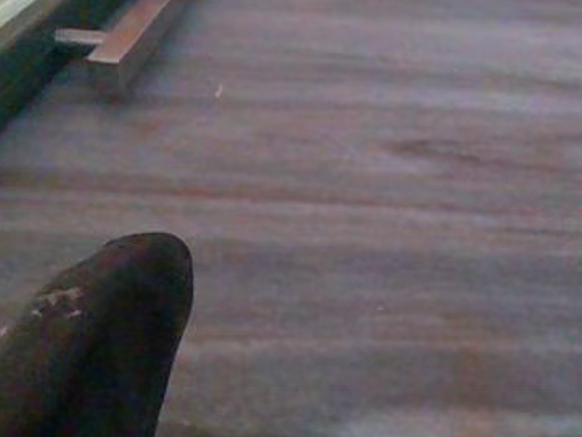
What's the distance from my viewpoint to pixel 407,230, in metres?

0.19m

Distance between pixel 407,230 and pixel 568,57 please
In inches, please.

7in

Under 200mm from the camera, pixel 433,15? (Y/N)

N

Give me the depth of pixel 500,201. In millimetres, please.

202mm

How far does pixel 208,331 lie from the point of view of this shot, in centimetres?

15cm

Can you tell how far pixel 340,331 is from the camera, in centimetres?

15cm

